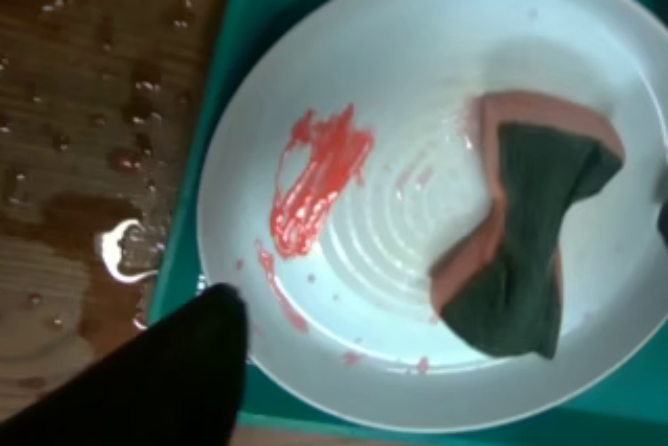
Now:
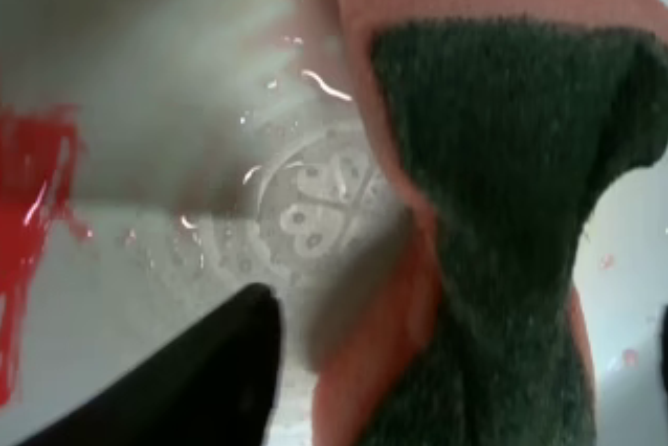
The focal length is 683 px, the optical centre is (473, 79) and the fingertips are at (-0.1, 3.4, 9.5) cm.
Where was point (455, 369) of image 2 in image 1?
[503, 269]
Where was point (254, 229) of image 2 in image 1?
[425, 198]
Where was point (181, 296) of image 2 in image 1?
[389, 221]
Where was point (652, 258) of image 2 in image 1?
[603, 263]
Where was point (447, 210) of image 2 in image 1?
[513, 198]
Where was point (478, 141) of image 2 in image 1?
[531, 172]
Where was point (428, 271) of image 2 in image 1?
[498, 228]
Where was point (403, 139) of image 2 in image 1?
[503, 167]
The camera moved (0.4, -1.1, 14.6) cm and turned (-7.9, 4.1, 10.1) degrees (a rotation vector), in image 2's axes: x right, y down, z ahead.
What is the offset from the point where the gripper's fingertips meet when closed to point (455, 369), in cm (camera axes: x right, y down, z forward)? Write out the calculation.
Same point in image 1: (503, 269)
Lens distortion: small
With the camera's turn undone = (503, 269) rotated by (7.9, -4.1, -10.1) degrees = (478, 167)
Disparity in y = 167 − 369 = -202 px
Pixels from centre = 167 − 79 = 88 px
Depth = (focal length × move down − pixels from centre × move ahead) ÷ disparity = (683 × (-1.1) − 88 × 14.6) ÷ (-202) = (-751.3 − 1284.8) ÷ (-202) = -2036.1 ÷ (-202) = 10.1 cm
Right of the camera = (x − centre x) × depth ÷ focal length = (455 − 473) × 10.1 ÷ 683 = -0.3 cm
Down from the camera = (y − centre y) × depth ÷ focal length = (369 − 79) × 10.1 ÷ 683 = 4.3 cm
Offset = (right, down, depth) − fingertips = (-0.3, 4.3, 10.1) − (-0.1, 3.4, 9.5) = (-0.2, 0.9, 0.6) cm
Is that point where the fingertips would close? maybe
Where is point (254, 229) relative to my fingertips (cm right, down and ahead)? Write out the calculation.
Same point in image 1: (425, 198)
Lens distortion: small
With the camera's turn undone = (425, 198) rotated by (7.9, -4.1, -10.1) degrees = (390, 114)
Disparity in x = 390 − 254 = 136 px
Pixels from centre = 390 − 473 = -83 px
Depth = (focal length × move right − pixels from centre × move ahead) ÷ disparity = (683 × 0.4 − (-83) × 14.6) ÷ 136 = (273.2 − (-1211.8)) ÷ 136 = 1485 ÷ 136 = 10.9 cm
Right of the camera = (x − centre x) × depth ÷ focal length = (254 − 473) × 10.9 ÷ 683 = -3.5 cm
Down from the camera = (y − centre y) × depth ÷ focal length = (229 − 79) × 10.9 ÷ 683 = 2.4 cm
Offset = (right, down, depth) − fingertips = (-3.5, 2.4, 10.9) − (-0.1, 3.4, 9.5) = (-3.4, -1.0, 1.4) cm
Is that point where the fingertips would close? no
